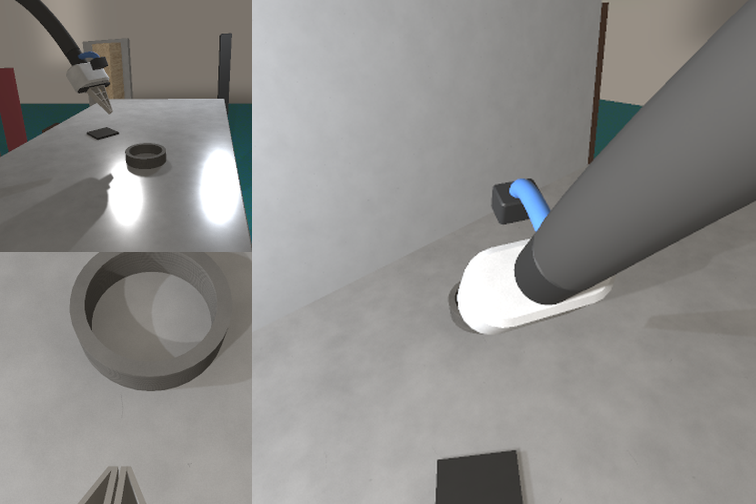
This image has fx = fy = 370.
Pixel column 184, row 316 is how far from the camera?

In camera coordinates, pixel column 184, row 316 has a depth of 9.1 inches.

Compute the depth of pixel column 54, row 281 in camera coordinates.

The distance between the lens and pixel column 54, row 281 is 9.8 inches.

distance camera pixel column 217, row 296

Pixel column 217, row 296 has a depth from the camera of 8.2 inches.

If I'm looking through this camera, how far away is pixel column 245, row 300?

Relative to the camera, pixel column 245, row 300 sits at a depth of 9.2 inches.

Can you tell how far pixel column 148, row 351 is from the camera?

In camera coordinates, pixel column 148, row 351 has a depth of 8.9 inches.

